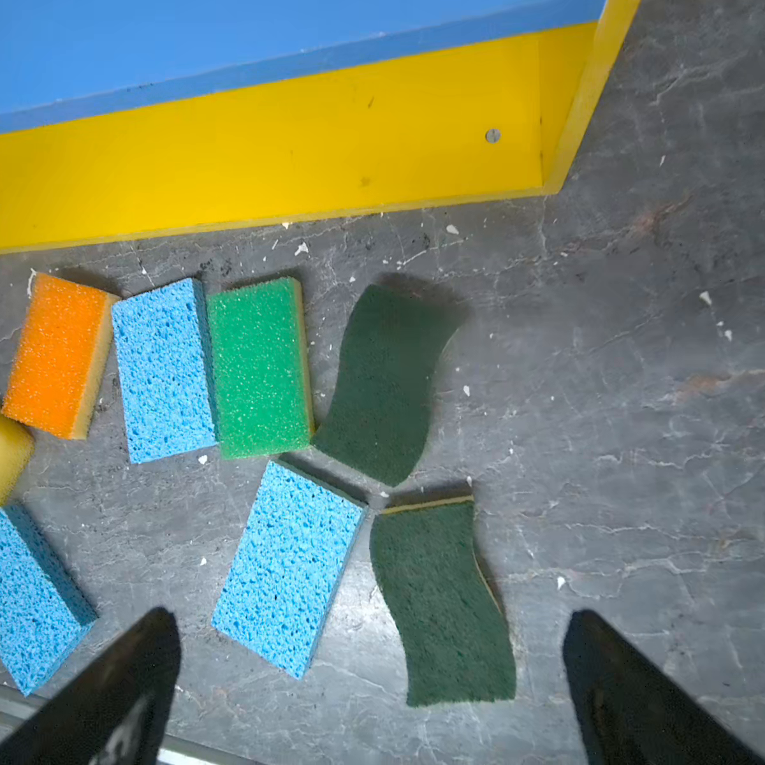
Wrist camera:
[request] Reading the picture downward from its upper edge, which comes last, the orange sponge at column 65, row 333 or the light blue sponge at column 27, row 604?
[reply] The light blue sponge
[request] Bucketing x into two bins where bin 0 is the left half, which does the light blue sponge at column 27, row 604 fall in, column 0 or column 1?
[reply] Column 0
[request] Coming at the orange sponge at column 65, row 333 from the side nearest the gripper: is that from the right or left in the image?
[reply] Right
[request] To slide the orange sponge at column 65, row 333 away from the centre of the photo, which side of it should I push, left or right?
[reply] Right
[request] Would a rightward sideways sweep of the gripper, in the camera's view, be the direction that could clip the light blue sponge at column 27, row 604?
[reply] No
